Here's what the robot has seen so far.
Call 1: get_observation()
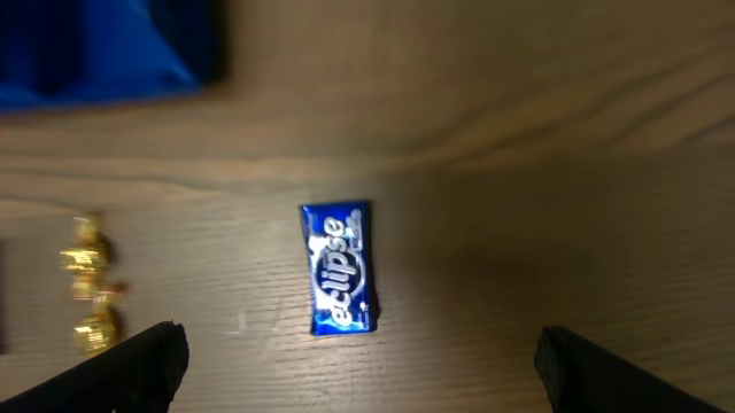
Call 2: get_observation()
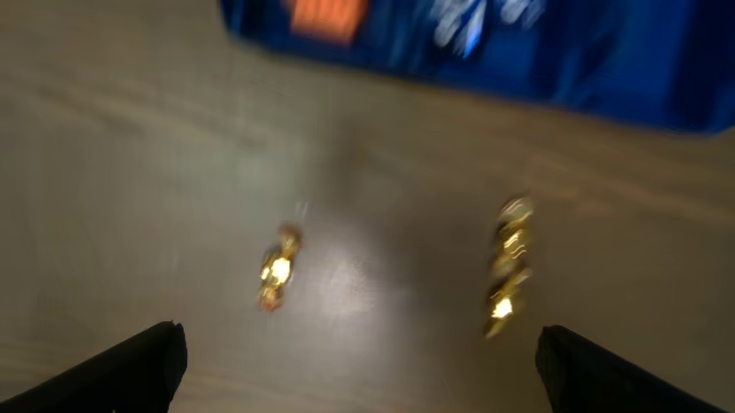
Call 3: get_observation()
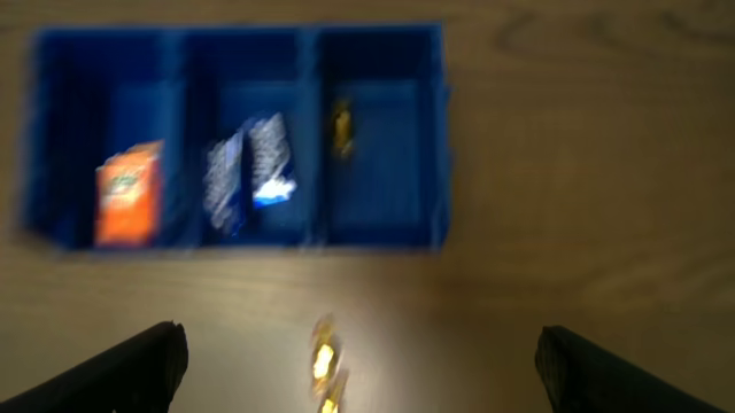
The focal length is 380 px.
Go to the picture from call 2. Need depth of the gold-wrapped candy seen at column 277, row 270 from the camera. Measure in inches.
Approximately 10.4 inches

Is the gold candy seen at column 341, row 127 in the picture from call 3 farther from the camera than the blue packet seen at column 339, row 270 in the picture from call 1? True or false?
True

